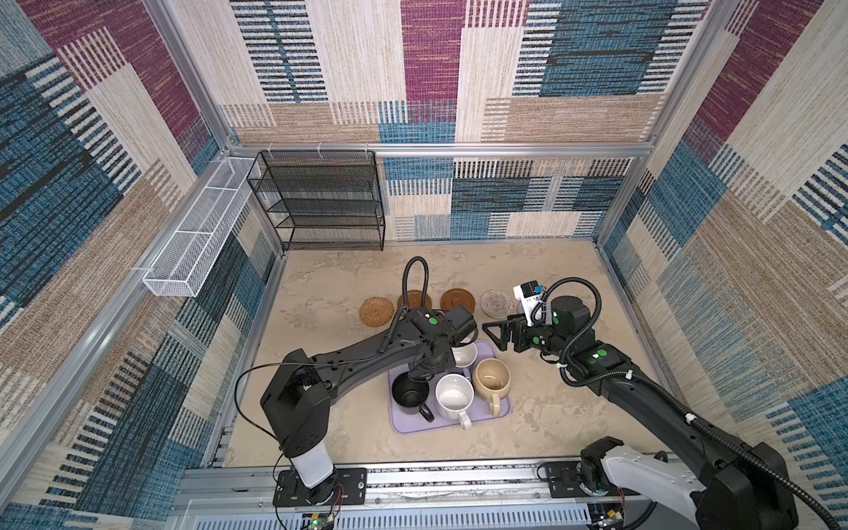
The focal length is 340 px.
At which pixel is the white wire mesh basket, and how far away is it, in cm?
(189, 254), 73.8 cm
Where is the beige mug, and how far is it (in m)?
(491, 376), 0.893 m
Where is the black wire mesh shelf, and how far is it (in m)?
(311, 198), 1.111 m
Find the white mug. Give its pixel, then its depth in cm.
(454, 393), 86.6 cm
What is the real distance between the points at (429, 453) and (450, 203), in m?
0.757
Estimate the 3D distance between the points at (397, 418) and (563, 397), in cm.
43.3
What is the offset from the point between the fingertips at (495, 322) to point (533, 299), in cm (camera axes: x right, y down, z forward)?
6.2, -6.2, -9.2
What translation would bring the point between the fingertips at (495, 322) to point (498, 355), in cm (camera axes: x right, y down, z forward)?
3.6, 11.3, 13.8
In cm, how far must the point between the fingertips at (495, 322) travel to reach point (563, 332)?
19.4
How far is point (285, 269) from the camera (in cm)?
117.8
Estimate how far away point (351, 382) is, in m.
0.484
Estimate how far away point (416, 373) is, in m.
0.721
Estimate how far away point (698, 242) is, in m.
0.819
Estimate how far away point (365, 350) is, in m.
0.505
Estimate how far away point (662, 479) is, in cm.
52.7
